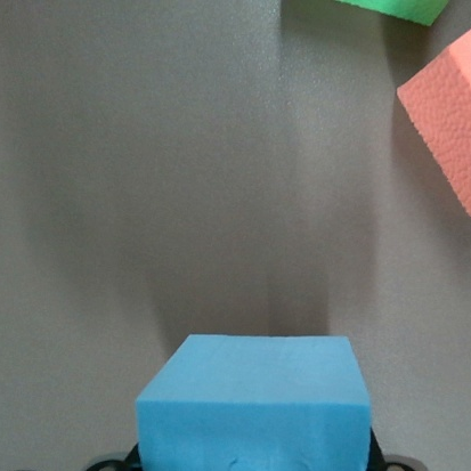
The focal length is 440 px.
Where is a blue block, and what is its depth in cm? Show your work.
Location: (256, 422)
Edges: (139, 441), (368, 441)
Size in the image = 368 - 139 = 229 px
Real size ≈ 5.6 cm
Distance from the camera = focal length · real size / size in the image = 440 · 5.6 / 229 = 10.8 cm
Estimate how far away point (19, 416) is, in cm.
19.8
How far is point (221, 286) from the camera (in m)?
0.19
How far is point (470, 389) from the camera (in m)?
0.20
